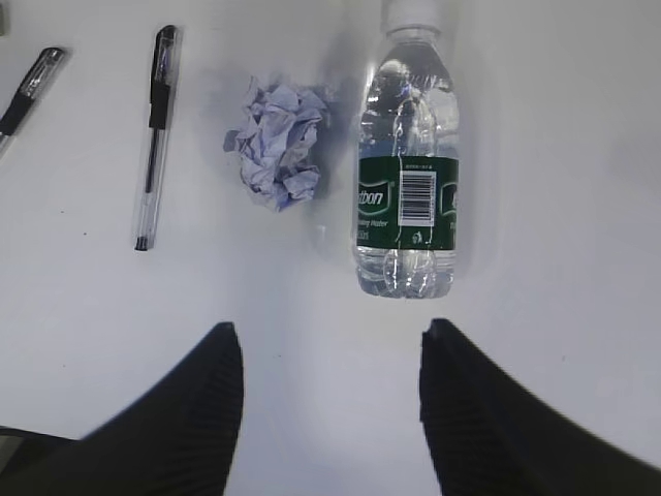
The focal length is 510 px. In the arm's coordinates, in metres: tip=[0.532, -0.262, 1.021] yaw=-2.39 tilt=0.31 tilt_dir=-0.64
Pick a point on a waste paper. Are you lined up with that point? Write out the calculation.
Waste paper: at (277, 143)
Spot straight below the gripper: (339, 224)
Gap right in the picture: about -0.034 m
Gap up in the picture: about 0.053 m
Picture right, in the arm's axes = (cos(yaw), sin(yaw)) = (cos(-2.39), sin(-2.39)) = (-0.731, -0.683)
Picture up, in the arm's axes = (-sin(yaw), cos(yaw)) = (0.683, -0.731)
Move = gap right * picture right + gap up * picture up = -0.034 * (-0.731, -0.683) + 0.053 * (0.683, -0.731) = (0.061, -0.016) m
Goal = tip + move = (0.532, -0.262) + (0.061, -0.016) = (0.593, -0.278) m
Length of the move = sqrt(0.061^2 + (-0.016)^2) = 0.063 m
Lined up (within 0.02 m)? 0.063 >= 0.02, so no
